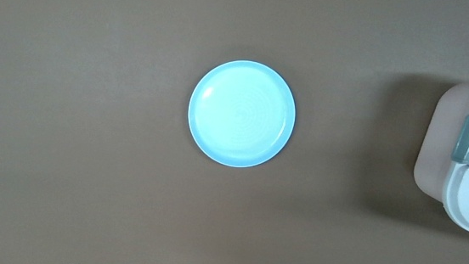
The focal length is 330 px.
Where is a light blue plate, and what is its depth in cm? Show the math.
Pixel: (241, 112)
Opposite edges: (189, 113), (295, 113)
Span in pixels = 295 - 189 = 106 px
Real span ~ 18.6 cm
Distance from the camera = focal length * real span / span in pixels = 330 * 18.6 / 106 = 57.9 cm
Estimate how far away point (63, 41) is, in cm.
60.9
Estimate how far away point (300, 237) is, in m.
0.622
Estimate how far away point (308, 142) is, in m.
0.592
